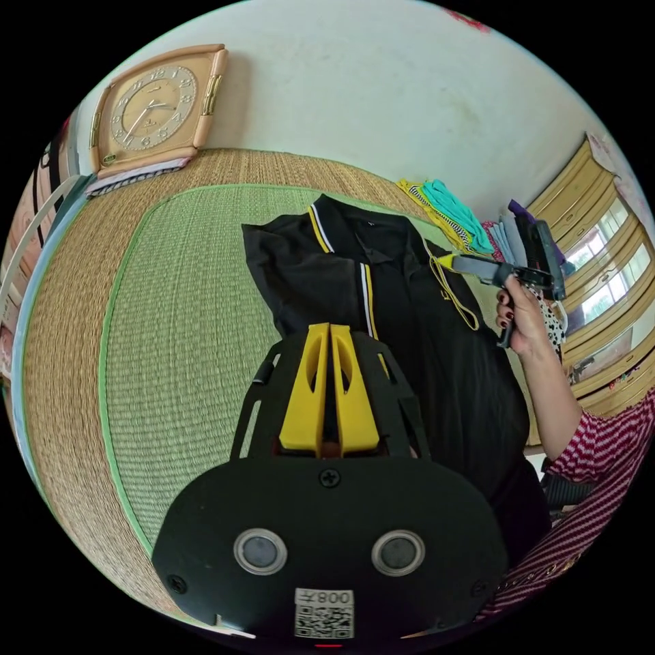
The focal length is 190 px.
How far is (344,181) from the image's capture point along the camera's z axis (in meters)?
0.43

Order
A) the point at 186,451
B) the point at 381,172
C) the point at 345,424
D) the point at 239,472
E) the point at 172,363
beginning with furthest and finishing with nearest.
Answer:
the point at 381,172, the point at 172,363, the point at 186,451, the point at 345,424, the point at 239,472

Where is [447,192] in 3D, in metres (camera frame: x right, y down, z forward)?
(0.418, -0.504, 0.494)

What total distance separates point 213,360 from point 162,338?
6.6 centimetres

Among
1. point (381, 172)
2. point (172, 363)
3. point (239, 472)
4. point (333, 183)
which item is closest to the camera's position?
point (239, 472)

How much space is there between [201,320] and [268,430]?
0.17m

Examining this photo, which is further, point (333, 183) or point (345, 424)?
point (333, 183)

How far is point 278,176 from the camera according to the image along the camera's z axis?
342 millimetres

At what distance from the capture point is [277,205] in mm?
296

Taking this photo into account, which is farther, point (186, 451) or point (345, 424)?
point (186, 451)

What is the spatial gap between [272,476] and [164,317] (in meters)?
0.21

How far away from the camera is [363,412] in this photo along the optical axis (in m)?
0.07

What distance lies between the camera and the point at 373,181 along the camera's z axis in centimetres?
50.4

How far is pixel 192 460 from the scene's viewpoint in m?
0.12

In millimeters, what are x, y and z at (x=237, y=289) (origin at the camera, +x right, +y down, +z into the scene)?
(-111, -53, 210)

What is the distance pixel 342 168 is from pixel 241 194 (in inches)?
15.40

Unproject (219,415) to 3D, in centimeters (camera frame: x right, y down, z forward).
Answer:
(-10.4, 7.6, 15.2)

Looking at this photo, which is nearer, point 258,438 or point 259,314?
point 258,438

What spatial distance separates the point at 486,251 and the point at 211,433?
878mm

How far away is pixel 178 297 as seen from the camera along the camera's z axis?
0.18m

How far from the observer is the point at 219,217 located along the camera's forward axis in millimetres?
242

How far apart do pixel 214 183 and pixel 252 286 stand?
0.936ft

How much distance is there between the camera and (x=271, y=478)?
4.6cm
